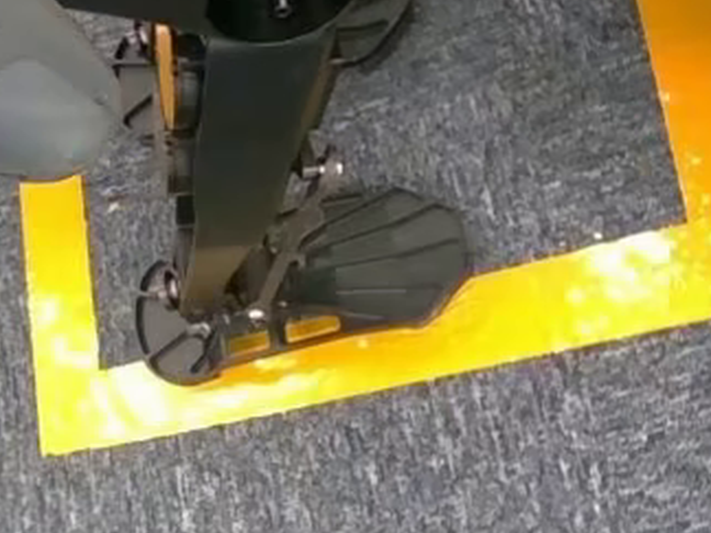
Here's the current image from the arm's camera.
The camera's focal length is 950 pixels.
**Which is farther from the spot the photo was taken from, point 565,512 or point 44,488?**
point 44,488

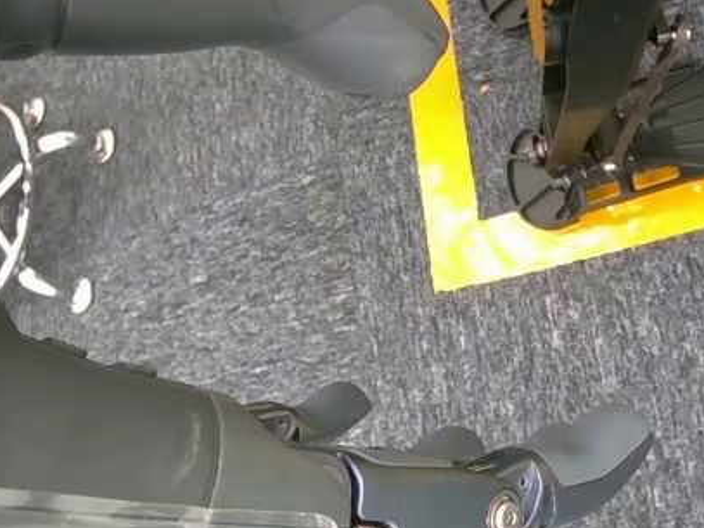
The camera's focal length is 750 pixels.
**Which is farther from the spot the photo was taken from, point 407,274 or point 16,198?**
point 16,198

